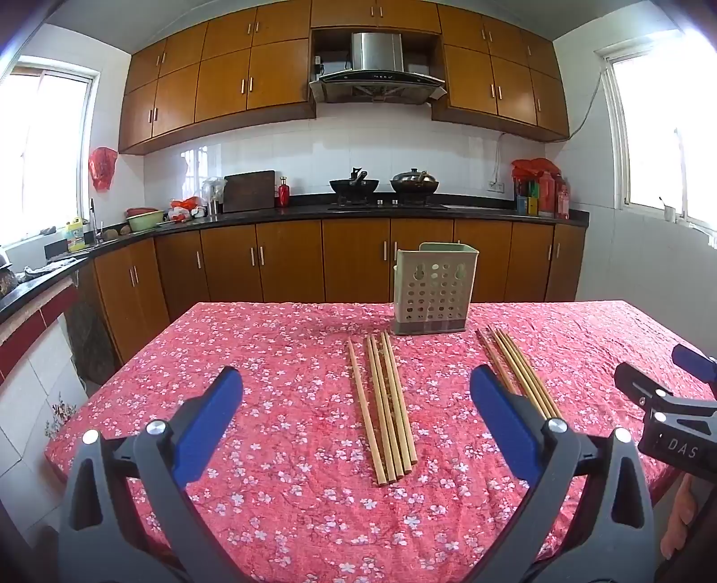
1. Compared with the surface at (242, 224), is the surface at (290, 306) farther from the camera? True or false?
false
2. Can you measure the surface at (183, 284) to the surface at (356, 268)?
1.11 m
3. How far into the scene is the surface at (444, 405), counting from the camera?
0.28 m
4. Do you think the surface at (346, 133) or the surface at (183, 284) is closer to the camera?
the surface at (183, 284)
5. Give me the range from the camera to the surface at (296, 222).
1.42 m
